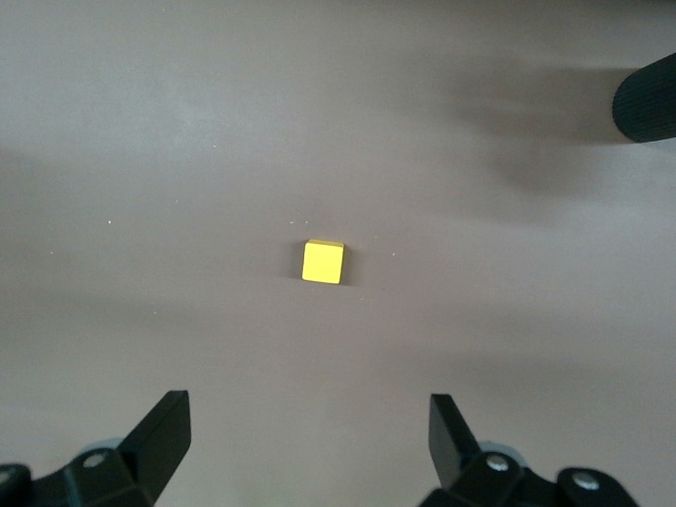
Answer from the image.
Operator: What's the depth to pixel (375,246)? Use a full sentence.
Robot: From the viewpoint of this photo, pixel (375,246) is 585 mm away.
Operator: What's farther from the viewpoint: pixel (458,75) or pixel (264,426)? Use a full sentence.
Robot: Of pixel (458,75) and pixel (264,426), the one sitting further away is pixel (264,426).
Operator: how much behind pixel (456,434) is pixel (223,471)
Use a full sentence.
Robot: Taking pixel (456,434) as the reference, pixel (223,471) is farther away by 530 mm.
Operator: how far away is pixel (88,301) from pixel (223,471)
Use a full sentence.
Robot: A straight line from pixel (223,471) to pixel (88,301) would be 340 mm long.
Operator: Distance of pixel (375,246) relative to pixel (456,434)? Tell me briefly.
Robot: Straight-line distance, pixel (456,434) to pixel (375,246): 471 mm.
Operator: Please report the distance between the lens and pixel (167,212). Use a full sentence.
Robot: The camera's distance to pixel (167,212) comes out to 589 mm.
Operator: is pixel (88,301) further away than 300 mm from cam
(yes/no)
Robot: Yes
